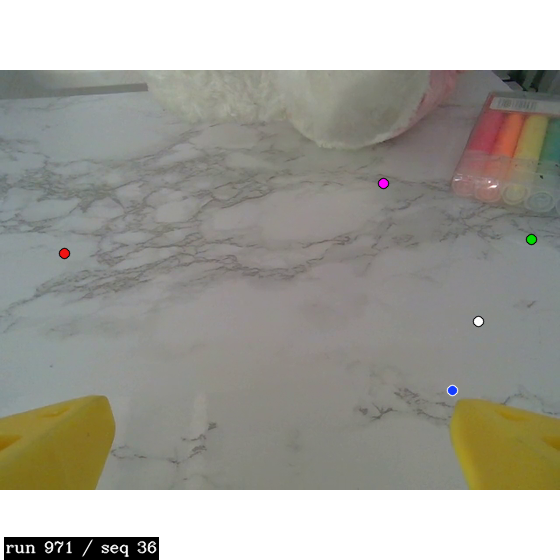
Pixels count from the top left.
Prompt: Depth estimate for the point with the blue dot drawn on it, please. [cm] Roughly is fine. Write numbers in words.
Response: Sixteen centimetres.

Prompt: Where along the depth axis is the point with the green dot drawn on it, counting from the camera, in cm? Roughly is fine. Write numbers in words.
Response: Twenty-one centimetres.

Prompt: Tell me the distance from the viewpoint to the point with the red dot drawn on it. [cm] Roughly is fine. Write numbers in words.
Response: Twenty-two centimetres.

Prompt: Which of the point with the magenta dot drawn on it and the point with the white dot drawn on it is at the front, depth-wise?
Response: The point with the white dot drawn on it.

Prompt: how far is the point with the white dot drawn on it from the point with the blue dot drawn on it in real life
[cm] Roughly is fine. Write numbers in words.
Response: Four centimetres.

